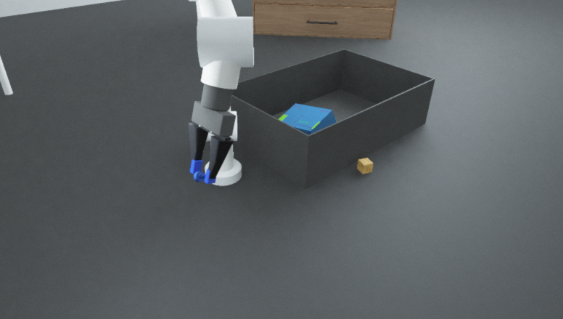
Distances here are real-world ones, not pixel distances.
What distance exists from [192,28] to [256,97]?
123.5 cm

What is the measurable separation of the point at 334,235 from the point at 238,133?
1.614ft

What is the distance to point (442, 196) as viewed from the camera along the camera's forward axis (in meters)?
1.188

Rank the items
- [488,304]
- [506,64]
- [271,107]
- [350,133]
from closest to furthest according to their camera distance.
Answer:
[488,304]
[350,133]
[271,107]
[506,64]

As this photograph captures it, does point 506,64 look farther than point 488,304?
Yes

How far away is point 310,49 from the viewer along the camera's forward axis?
2.213m

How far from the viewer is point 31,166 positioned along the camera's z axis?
127.9cm

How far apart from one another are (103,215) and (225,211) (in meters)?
0.310

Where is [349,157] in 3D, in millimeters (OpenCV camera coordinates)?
(202, -7, 1291)

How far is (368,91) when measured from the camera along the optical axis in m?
1.682

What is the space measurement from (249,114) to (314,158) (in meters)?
0.248

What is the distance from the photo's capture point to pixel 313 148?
3.765 ft

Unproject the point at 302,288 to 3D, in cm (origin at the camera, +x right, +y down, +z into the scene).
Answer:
(4.4, 27.1, 91.1)

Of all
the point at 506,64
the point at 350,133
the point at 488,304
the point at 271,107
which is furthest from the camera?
the point at 506,64

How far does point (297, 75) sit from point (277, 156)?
1.475 feet

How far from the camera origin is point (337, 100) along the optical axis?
5.554ft

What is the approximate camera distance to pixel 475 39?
2394 mm

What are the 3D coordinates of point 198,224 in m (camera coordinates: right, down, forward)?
(-0.207, 0.162, 1.072)

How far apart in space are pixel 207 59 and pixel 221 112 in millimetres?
88

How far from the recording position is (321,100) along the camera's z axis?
5.547 feet

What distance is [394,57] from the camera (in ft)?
6.981

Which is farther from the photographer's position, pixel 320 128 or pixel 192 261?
pixel 320 128
